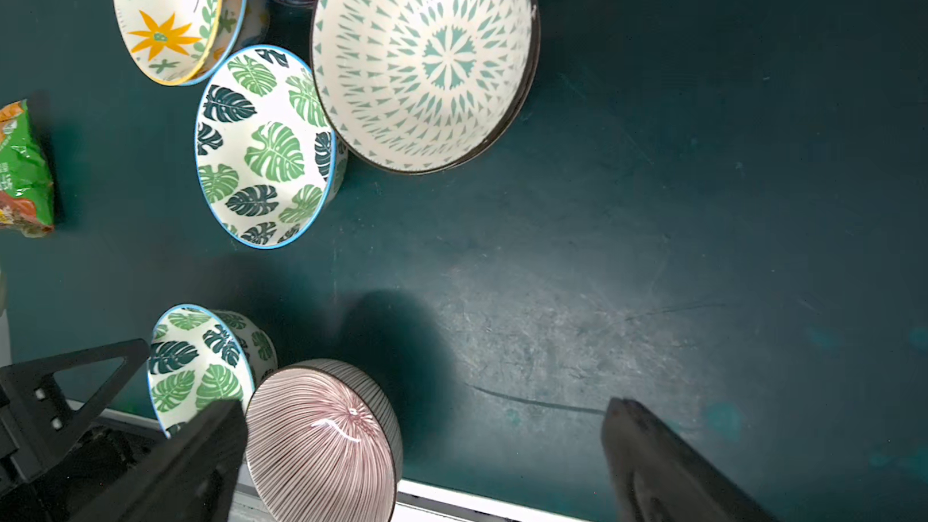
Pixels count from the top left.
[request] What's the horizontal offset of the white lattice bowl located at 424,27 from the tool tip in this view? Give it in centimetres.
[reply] Right by 0.8 cm
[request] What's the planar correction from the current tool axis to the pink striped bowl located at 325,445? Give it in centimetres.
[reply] Left by 5.9 cm, down by 17.4 cm
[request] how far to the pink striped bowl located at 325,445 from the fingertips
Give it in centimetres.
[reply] ~21.5 cm
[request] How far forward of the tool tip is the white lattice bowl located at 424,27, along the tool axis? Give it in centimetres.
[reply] ~18.6 cm
